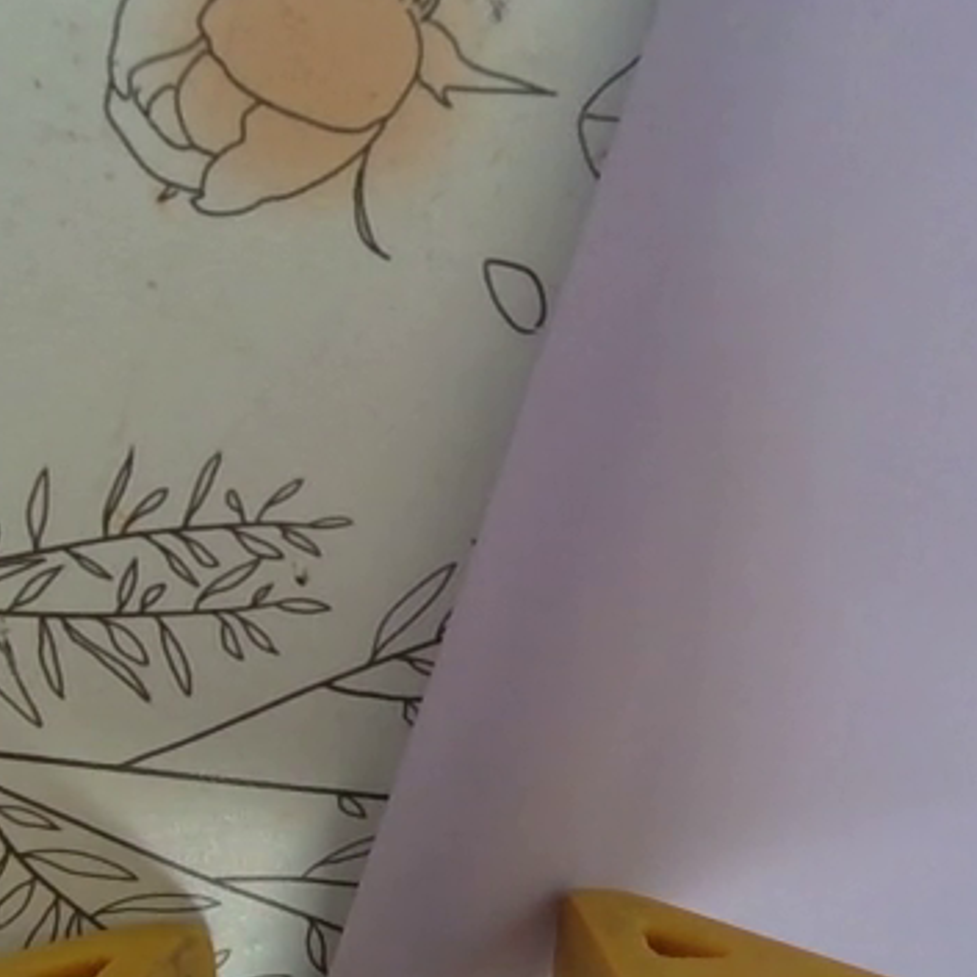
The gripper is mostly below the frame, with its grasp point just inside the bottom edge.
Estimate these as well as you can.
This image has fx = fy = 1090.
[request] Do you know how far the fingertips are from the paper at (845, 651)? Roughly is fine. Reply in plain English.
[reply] The Euclidean distance from the gripper fingertips to the paper at (845, 651) is 5 cm.
